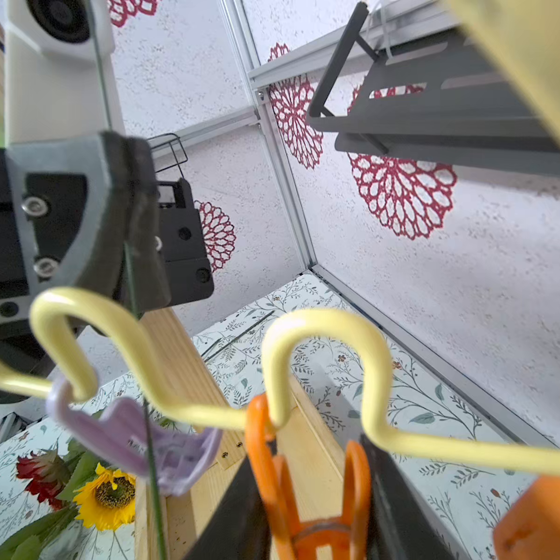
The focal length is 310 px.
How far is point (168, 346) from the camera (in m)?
0.34
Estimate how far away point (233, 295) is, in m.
0.82
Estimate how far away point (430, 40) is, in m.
0.26
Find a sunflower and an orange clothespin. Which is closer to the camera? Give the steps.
Sunflower: pixel (104, 498), depth ≈ 42.0 cm
Orange clothespin: pixel (340, 531), depth ≈ 7.7 cm
Comparison: 7.7 < 42.0
Closer: orange clothespin
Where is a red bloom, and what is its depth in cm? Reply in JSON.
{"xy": [42, 467], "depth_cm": 45.1}
